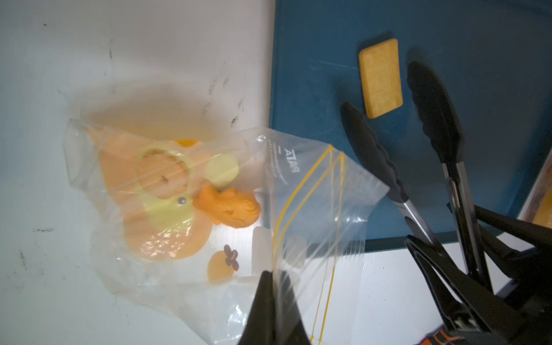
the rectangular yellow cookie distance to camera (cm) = 16.6
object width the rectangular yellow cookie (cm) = 3.7
